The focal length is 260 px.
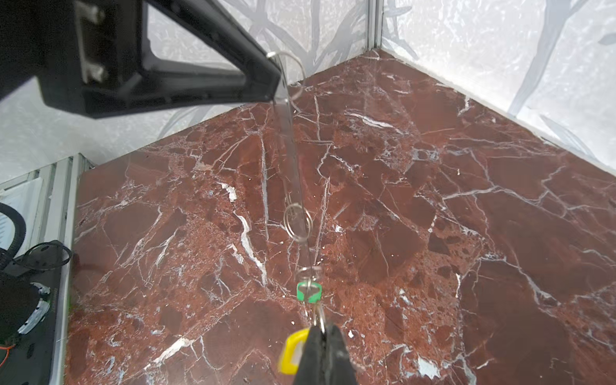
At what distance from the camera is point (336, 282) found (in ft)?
1.05

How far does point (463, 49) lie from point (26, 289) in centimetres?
76.7

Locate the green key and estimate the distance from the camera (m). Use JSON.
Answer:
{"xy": [307, 291], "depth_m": 0.311}

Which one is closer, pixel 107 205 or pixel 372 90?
pixel 107 205

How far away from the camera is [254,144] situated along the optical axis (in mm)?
501

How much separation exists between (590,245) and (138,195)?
647mm

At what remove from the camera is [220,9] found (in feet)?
0.36

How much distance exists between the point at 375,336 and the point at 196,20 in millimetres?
294

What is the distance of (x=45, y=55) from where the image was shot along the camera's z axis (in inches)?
3.70

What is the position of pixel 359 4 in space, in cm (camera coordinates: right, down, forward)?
(12.8, -43.5, 63.8)

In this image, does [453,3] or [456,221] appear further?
[453,3]

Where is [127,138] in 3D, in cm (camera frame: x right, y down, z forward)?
(-38.7, -11.0, 58.9)

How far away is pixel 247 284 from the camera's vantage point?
1.107 feet

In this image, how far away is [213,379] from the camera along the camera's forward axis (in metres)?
0.28

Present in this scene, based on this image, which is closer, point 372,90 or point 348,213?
point 348,213

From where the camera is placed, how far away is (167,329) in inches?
12.60

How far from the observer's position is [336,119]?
1.678ft

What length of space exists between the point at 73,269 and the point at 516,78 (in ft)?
2.48
